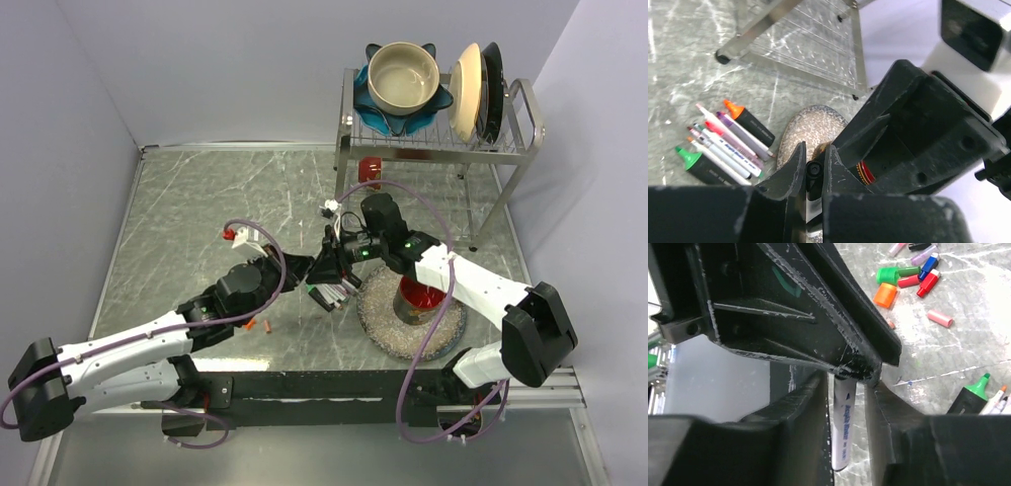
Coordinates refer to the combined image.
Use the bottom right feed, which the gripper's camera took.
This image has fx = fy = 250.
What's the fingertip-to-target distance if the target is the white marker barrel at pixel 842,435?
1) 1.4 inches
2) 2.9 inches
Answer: 1
